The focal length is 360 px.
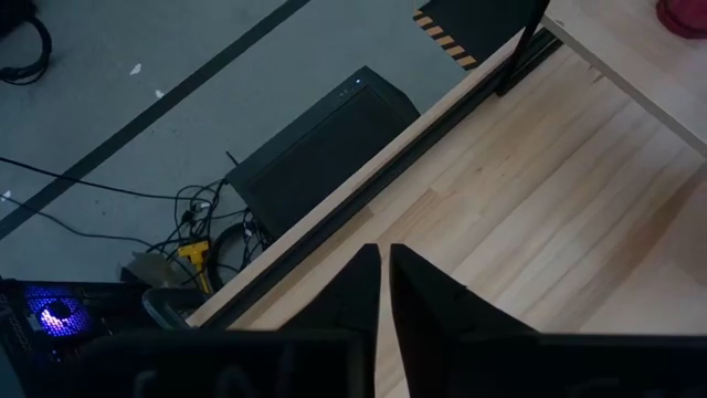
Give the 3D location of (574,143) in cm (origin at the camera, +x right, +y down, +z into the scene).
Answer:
(28.9, -7.8, 46.8)

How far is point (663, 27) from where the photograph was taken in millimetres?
338

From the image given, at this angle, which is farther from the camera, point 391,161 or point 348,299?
point 391,161

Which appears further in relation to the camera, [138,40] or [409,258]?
[138,40]

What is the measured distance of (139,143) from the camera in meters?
1.458

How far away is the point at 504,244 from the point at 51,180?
5.714 ft

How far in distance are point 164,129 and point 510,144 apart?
56.08 inches

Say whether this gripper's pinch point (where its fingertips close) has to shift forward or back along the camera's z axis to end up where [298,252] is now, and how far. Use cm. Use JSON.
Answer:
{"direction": "forward", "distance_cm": 33.6}

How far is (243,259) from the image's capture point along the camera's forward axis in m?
1.292

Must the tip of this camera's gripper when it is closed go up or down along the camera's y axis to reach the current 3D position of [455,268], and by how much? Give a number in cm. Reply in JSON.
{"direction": "down", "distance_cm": 6.1}

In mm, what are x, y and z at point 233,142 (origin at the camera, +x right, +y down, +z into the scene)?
(-489, -242, 1431)

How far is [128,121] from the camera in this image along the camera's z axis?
4.881 feet

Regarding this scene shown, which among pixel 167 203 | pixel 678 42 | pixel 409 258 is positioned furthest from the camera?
pixel 167 203

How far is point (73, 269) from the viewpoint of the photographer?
1.337 metres

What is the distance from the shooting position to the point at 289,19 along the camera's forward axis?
1566mm

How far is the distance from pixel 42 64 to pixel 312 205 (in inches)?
63.19

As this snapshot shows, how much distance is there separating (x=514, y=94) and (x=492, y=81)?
37mm

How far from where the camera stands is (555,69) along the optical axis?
0.498 meters

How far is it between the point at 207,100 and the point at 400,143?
4.179 feet

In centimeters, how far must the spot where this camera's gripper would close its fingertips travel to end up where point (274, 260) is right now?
34.9

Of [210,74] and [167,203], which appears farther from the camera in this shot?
[210,74]

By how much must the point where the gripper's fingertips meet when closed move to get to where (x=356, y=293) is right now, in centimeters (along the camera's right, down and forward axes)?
(-1.0, -0.1, -3.7)

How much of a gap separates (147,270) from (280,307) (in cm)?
85.2

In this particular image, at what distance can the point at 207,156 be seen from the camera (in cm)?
142.1

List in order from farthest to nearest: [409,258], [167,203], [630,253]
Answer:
[167,203] > [630,253] > [409,258]

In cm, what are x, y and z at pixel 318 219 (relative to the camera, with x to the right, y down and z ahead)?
(-4.6, 2.1, 44.7)

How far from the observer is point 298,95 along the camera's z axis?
4.805 ft
